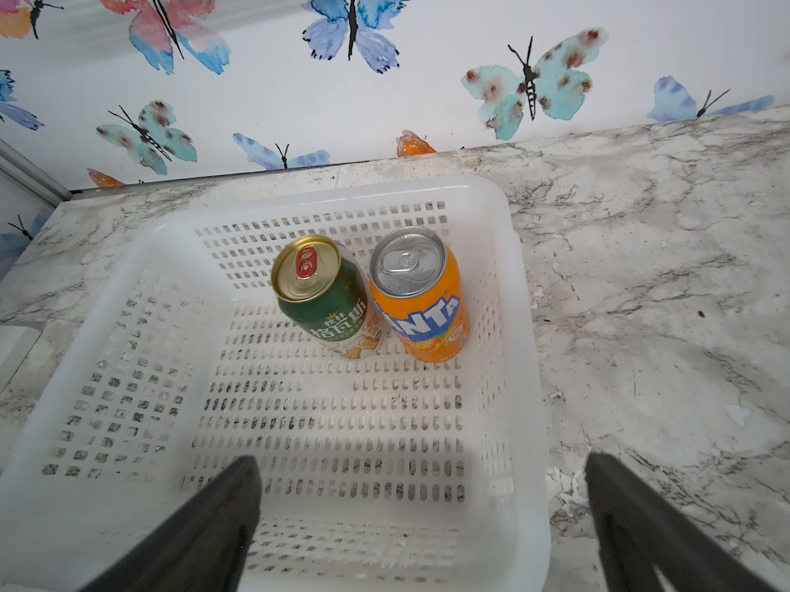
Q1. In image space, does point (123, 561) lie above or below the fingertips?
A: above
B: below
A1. B

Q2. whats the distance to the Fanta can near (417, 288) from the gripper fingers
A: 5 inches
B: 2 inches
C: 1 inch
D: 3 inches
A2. A

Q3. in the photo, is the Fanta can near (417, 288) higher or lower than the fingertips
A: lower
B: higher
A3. B

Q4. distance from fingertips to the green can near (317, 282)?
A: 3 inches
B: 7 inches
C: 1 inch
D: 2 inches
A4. B

